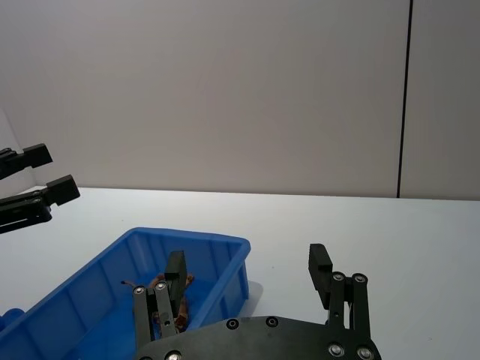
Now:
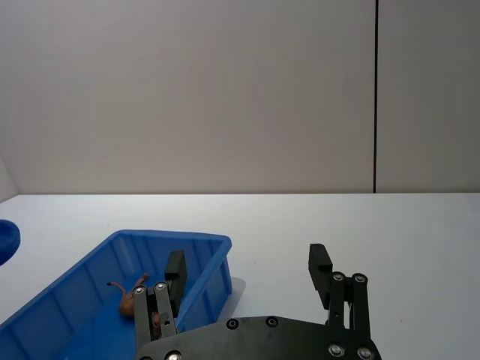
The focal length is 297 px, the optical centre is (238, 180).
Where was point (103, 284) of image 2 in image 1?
[117, 282]
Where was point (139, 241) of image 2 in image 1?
[154, 239]
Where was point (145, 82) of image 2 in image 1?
[164, 78]
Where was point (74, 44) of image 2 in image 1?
[94, 38]
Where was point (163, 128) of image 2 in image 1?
[181, 125]
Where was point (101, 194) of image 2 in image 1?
[116, 190]
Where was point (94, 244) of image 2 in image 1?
[108, 241]
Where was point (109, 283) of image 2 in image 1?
[123, 282]
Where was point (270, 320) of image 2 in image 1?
on the gripper
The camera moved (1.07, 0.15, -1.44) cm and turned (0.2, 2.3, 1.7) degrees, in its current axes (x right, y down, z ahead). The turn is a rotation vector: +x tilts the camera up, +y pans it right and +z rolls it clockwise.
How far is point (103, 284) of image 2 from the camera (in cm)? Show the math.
Match in image 1: (117, 282)
Lens distortion: small
Without the rotation = (117, 282) rotated by (-0.2, -2.3, -1.7) degrees = (106, 289)
Disparity in y = 289 - 284 = 5 px, too small to triangulate
Depth ≈ 37.9 cm
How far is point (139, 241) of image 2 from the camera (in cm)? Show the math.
Match in image 1: (154, 239)
Lens distortion: small
Without the rotation = (154, 239) rotated by (-0.2, -2.3, -1.7) degrees = (143, 243)
Disparity in x = 143 - 139 = 4 px, too small to triangulate
Depth ≈ 40.1 cm
